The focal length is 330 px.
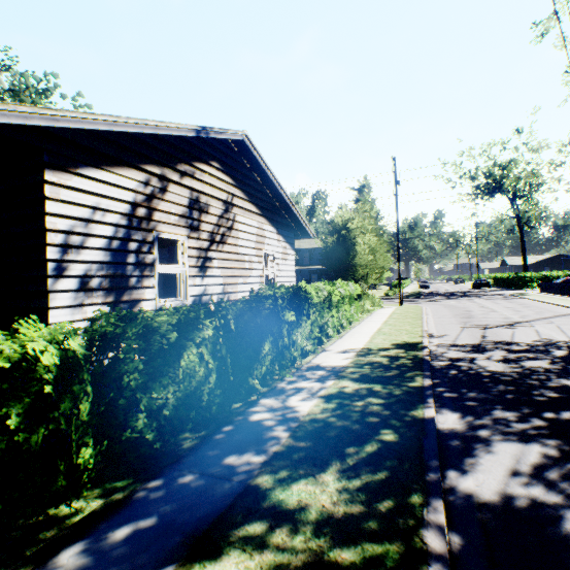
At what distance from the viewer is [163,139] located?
715 cm

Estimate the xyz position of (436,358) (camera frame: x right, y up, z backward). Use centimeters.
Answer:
(454, -217, -983)

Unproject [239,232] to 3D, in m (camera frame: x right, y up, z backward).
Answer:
(-1.37, 1.62, -10.04)

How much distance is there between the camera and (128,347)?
435 cm

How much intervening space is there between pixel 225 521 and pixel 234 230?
25.0ft

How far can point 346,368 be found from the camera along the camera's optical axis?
28.5 ft

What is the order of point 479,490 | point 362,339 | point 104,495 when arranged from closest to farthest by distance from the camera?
point 479,490 → point 104,495 → point 362,339

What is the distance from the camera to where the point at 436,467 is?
13.3ft

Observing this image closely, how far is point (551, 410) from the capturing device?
576cm

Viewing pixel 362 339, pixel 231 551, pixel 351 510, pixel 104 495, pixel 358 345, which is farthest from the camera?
pixel 362 339

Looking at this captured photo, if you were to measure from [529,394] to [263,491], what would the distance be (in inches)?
231

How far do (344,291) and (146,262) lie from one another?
30.5 ft

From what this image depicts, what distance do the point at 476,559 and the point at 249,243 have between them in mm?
9034

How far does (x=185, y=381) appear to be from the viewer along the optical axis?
5.37 metres

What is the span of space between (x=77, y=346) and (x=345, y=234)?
53.2ft

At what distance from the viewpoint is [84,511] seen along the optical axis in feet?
12.3

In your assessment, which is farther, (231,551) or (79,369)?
(79,369)

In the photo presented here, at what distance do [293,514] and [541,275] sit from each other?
181 feet

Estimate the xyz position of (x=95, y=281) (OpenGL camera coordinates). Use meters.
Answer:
(-3.18, 0.06, -5.60)

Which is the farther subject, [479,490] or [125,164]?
[125,164]

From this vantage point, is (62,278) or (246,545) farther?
(62,278)

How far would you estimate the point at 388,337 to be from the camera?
12.9 m

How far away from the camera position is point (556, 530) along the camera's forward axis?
3132mm
